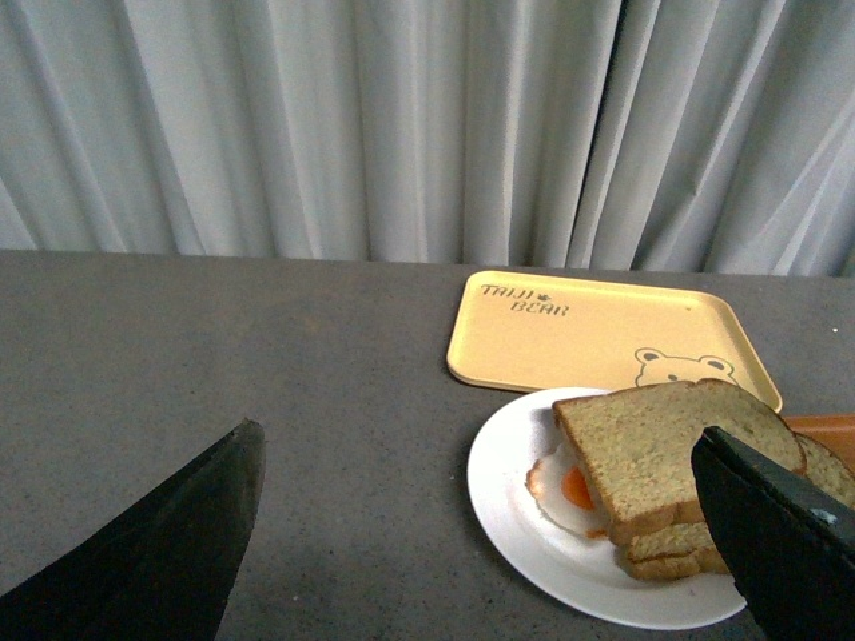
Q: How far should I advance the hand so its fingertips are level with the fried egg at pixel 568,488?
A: 0.199 m
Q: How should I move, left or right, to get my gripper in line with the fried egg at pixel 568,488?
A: right
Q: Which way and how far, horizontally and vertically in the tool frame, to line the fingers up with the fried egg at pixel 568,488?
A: right 0.094 m, down 0.224 m
